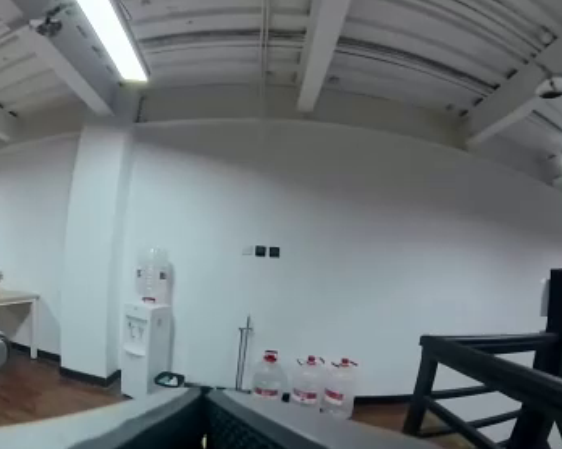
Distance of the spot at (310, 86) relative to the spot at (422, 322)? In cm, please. Somewhere around 223.4 centimeters.
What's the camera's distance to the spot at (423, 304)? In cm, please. About 219.7 centimeters from the camera.
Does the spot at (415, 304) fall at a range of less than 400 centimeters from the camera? yep
